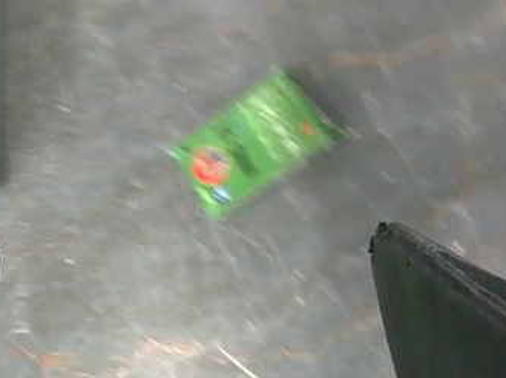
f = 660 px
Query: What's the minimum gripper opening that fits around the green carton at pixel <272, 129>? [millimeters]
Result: 33
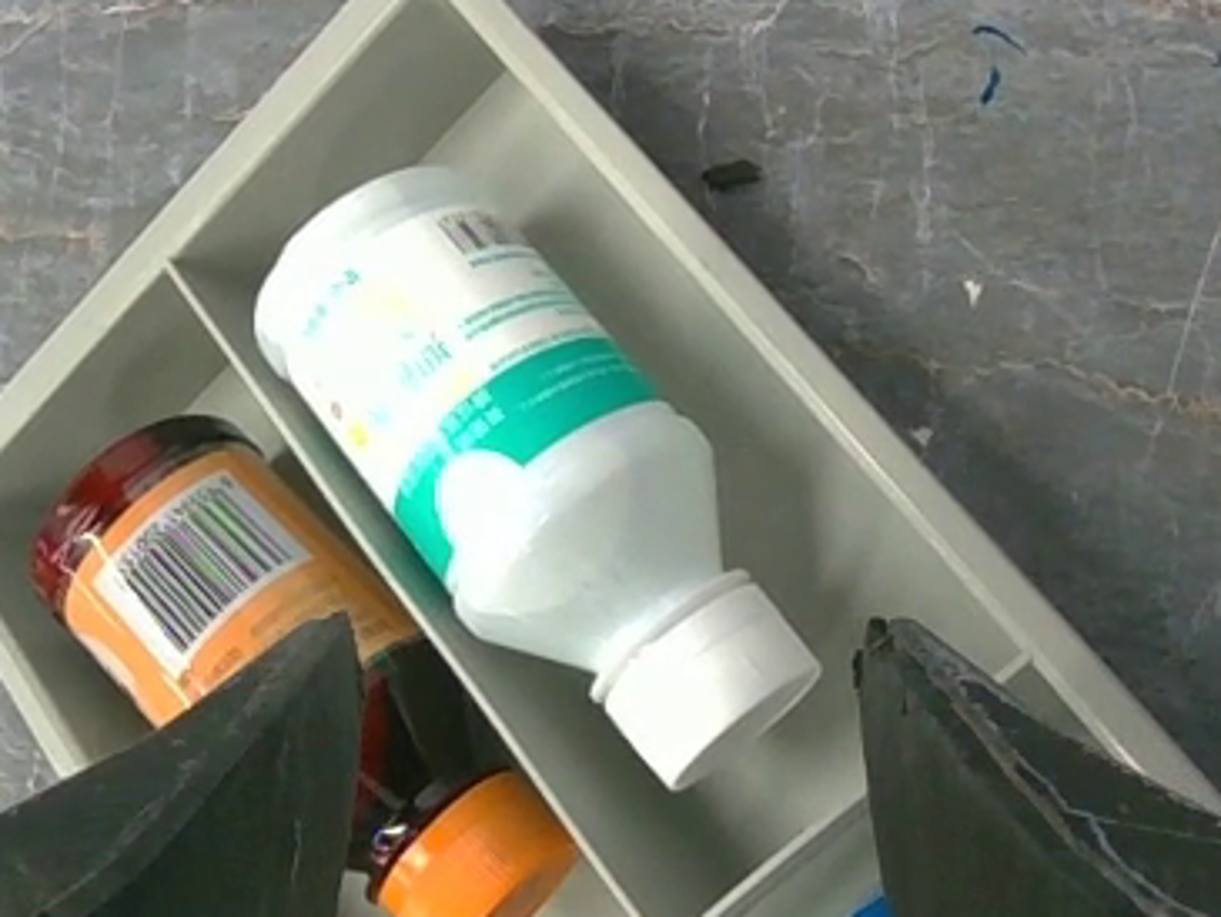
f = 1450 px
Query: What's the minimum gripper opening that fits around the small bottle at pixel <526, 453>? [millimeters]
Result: 42
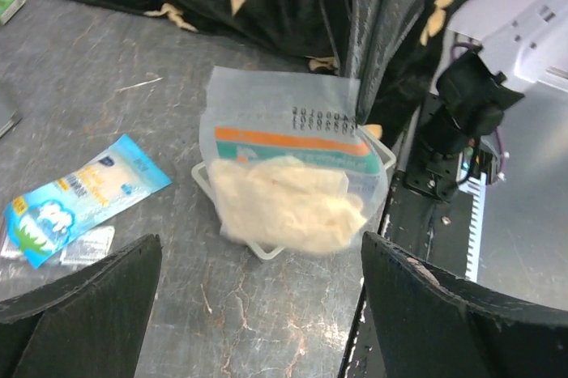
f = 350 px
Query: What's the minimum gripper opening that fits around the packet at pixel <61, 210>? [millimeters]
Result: 69
